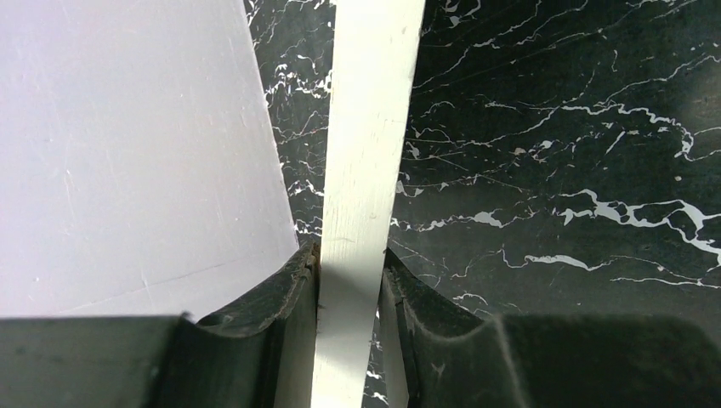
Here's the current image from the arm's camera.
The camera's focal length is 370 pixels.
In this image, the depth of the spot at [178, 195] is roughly 51.5 cm.
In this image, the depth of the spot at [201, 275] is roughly 52.8 cm.
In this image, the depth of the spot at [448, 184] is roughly 35.6 cm.
